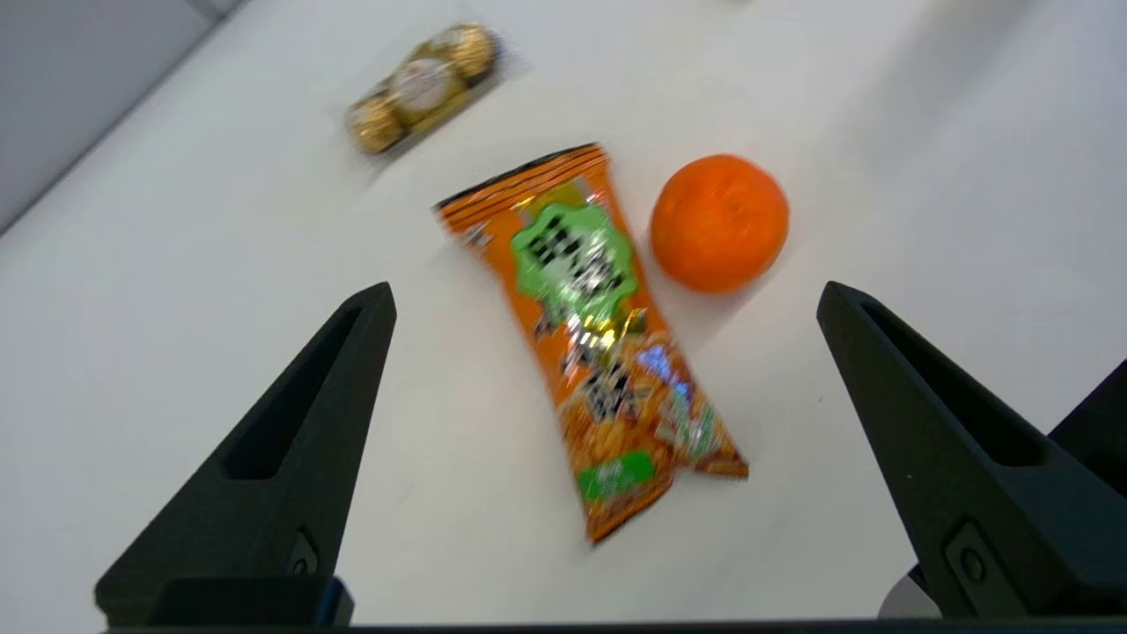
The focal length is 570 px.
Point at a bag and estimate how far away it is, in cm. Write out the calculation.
Pixel: (598, 335)
Edge pixels: (514, 169), (662, 495)
Span in pixels = sqrt((662 - 514)^2 + (495 - 169)^2) = 358 px
Actual span ≈ 21.0 cm
Depth = focal length * actual span / span in pixels = 570 * 21.0 / 358 = 33.4 cm
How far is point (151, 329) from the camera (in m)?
0.390
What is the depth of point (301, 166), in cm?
39.3
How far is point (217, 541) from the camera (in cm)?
6.5
